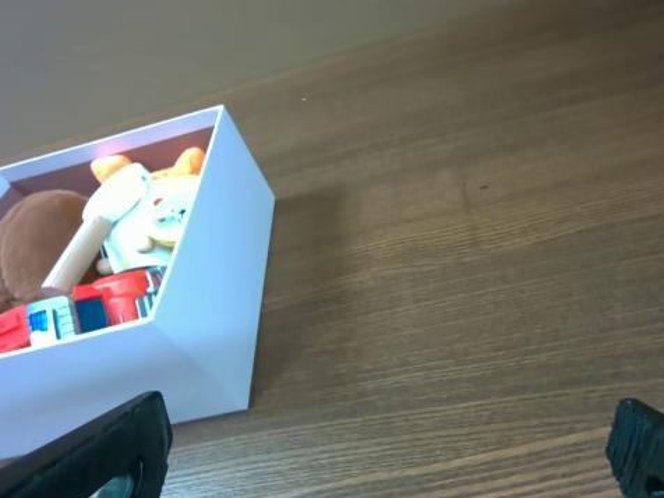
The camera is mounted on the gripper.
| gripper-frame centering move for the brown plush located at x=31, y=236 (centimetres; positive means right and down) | [-23.0, 3.8] |
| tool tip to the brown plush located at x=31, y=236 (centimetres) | 29.7 |
